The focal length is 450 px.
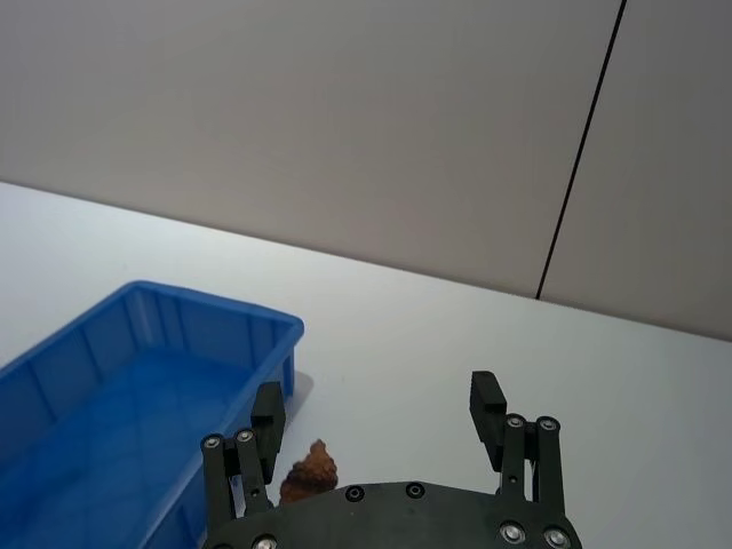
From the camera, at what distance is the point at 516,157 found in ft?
1.622

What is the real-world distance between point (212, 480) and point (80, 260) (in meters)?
0.568

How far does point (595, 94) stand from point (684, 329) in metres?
0.293

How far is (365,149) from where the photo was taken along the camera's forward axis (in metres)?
0.550

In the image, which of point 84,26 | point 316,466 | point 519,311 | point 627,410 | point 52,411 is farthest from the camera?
point 84,26

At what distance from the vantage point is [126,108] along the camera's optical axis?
25.12 inches

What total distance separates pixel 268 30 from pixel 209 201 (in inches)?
10.24

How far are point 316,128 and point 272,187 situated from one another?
0.358ft

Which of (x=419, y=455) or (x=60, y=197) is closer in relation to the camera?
(x=419, y=455)

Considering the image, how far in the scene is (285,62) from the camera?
0.531 metres

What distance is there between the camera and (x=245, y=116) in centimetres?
58.2

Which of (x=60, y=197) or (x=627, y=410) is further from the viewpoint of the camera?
(x=60, y=197)

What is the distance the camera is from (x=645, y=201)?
47.0cm

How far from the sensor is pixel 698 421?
0.398 m

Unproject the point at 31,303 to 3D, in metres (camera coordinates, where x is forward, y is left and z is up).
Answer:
(0.501, 0.374, -0.032)

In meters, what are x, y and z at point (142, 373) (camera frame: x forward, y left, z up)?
(0.411, 0.203, -0.090)

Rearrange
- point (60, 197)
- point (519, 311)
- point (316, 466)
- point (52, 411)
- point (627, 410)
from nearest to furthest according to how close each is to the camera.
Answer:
point (316, 466)
point (52, 411)
point (627, 410)
point (519, 311)
point (60, 197)

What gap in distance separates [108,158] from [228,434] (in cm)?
58.6

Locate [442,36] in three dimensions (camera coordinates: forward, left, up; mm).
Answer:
(462, -80, 247)

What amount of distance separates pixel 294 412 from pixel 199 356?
0.380ft

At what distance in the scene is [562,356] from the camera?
1.532 ft

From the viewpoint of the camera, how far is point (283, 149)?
1.927 feet
